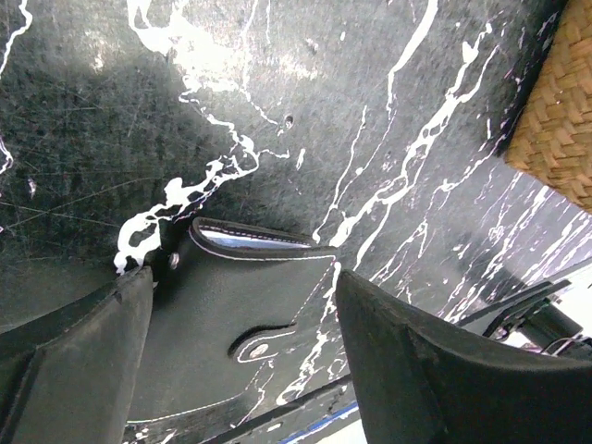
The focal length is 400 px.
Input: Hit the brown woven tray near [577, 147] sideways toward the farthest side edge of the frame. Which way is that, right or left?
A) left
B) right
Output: A
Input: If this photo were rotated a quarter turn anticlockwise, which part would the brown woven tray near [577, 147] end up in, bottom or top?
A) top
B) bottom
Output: A
